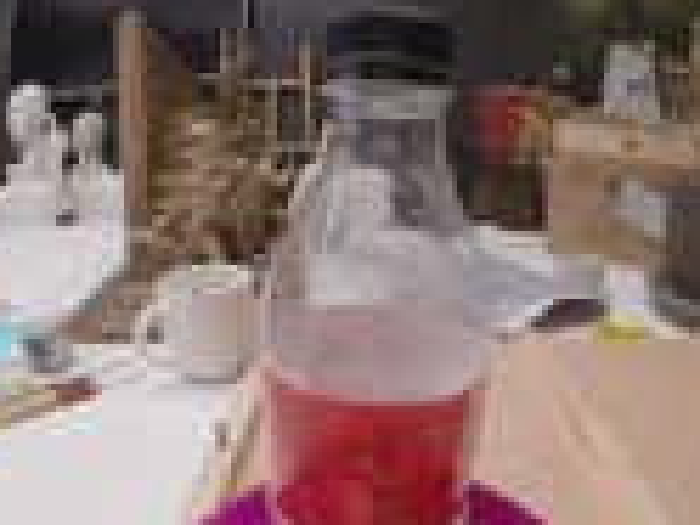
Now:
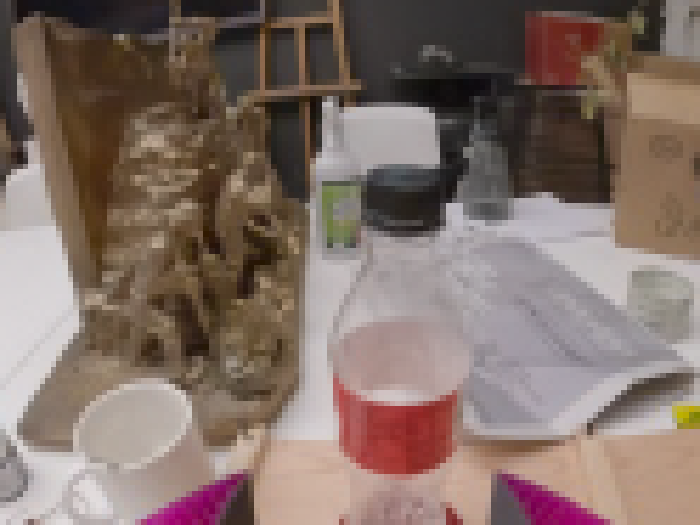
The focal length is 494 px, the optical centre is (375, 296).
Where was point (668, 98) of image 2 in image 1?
[589, 136]
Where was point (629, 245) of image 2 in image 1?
[556, 251]
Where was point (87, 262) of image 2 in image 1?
[142, 206]
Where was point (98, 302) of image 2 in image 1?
[147, 237]
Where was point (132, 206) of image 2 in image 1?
[181, 172]
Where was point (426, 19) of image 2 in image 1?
hidden
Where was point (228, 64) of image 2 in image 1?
hidden
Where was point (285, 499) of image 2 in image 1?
hidden
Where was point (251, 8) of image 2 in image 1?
hidden
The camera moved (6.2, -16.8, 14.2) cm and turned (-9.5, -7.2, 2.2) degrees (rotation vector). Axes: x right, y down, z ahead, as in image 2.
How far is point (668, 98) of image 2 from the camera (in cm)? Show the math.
In image 1: (589, 136)
Lens distortion: too large to triangulate
Depth by eye ≈ 60.7 cm
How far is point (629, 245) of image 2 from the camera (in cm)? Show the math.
In image 1: (556, 251)
Lens distortion: too large to triangulate
Depth by eye ≈ 70.7 cm
